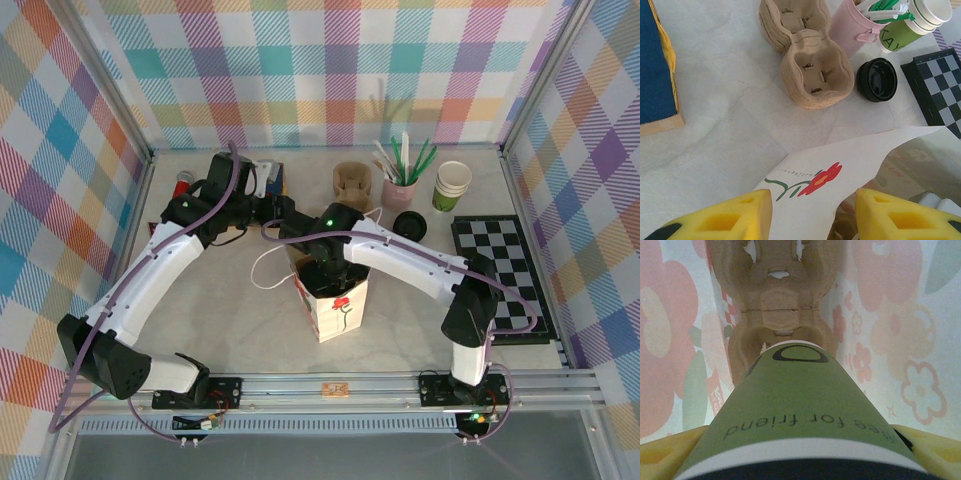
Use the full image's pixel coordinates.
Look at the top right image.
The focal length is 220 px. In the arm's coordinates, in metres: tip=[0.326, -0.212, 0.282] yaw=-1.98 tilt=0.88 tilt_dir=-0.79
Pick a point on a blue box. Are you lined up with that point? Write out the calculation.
Blue box: pixel (656, 69)
Spot straight below the gripper: (740, 197)
Offset right in the image ≈ -0.130 m
Offset up in the image ≈ 0.163 m
Image right, in the arm's axes = (cos(yaw), sin(yaw)) = (cos(-1.98), sin(-1.98)) = (-0.398, -0.917)
Image up, in the arm's axes = (-sin(yaw), cos(yaw)) = (0.917, -0.398)
Move = offset right × image right + offset up × image up = -0.130 × (-0.398, -0.917) + 0.163 × (0.917, -0.398) = (0.201, 0.054) m
Goal = tip + move = (0.326, -0.212) + (0.201, 0.054) = (0.527, -0.158) m
Distance to move = √(0.201² + 0.054²) = 0.208 m
Lined up (within 0.02 m)? 0.208 ≥ 0.02, so no
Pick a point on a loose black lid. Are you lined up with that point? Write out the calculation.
Loose black lid: pixel (877, 79)
Spot straight below the gripper: (740, 197)
Offset right in the image ≈ 0.252 m
Offset up in the image ≈ 0.235 m
Image right, in the arm's axes = (cos(yaw), sin(yaw)) = (cos(-1.98), sin(-1.98)) = (-0.398, -0.917)
Image up, in the arm's axes = (-sin(yaw), cos(yaw)) = (0.917, -0.398)
Move = offset right × image right + offset up × image up = 0.252 × (-0.398, -0.917) + 0.235 × (0.917, -0.398) = (0.115, -0.325) m
Goal = tip + move = (0.326, -0.212) + (0.115, -0.325) = (0.441, -0.537) m
Distance to move = √(0.115² + (-0.325)²) = 0.345 m
Lined up (within 0.02 m)? 0.345 ≥ 0.02, so no
